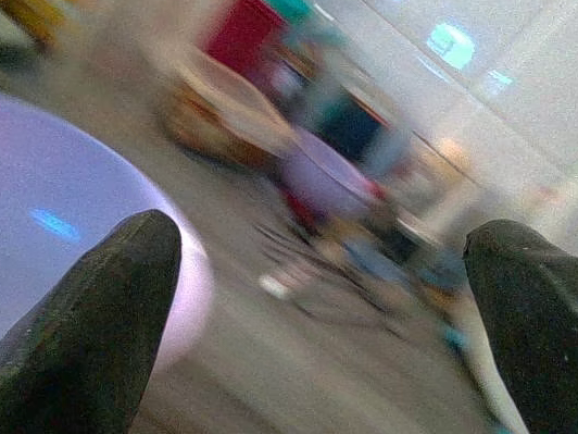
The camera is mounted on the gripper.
- the point at (418, 11) depth: 64.3 cm.
- the point at (481, 211) depth: 62.2 cm.
- the point at (305, 275) depth: 39.6 cm.
